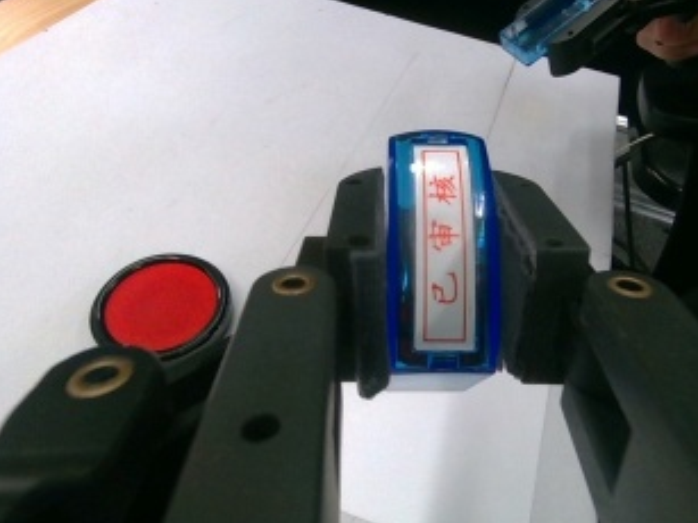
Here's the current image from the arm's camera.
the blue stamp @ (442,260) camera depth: 9.8 cm.
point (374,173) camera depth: 11.2 cm.
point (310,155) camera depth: 37.1 cm.
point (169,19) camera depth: 47.8 cm.
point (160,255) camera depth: 29.0 cm.
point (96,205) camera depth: 32.8 cm.
